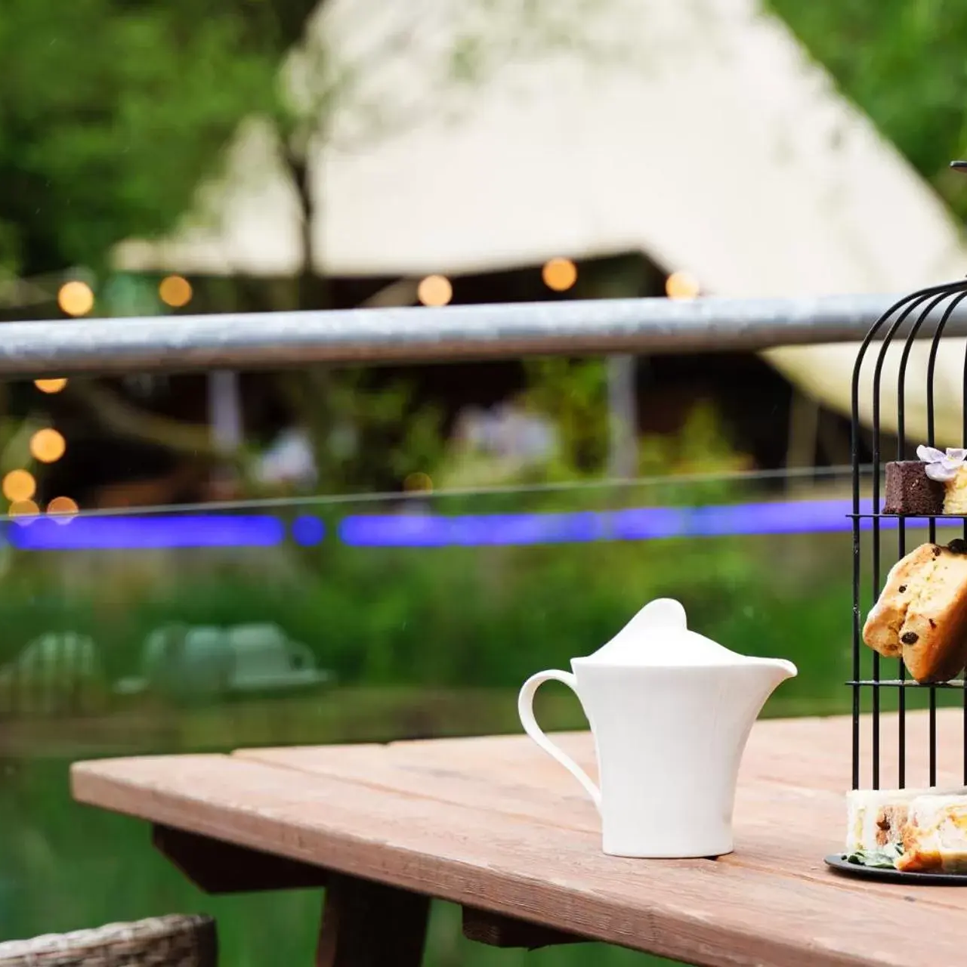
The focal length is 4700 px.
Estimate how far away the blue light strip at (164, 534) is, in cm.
312.2
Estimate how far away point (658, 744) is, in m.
2.341
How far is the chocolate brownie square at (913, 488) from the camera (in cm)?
234.2
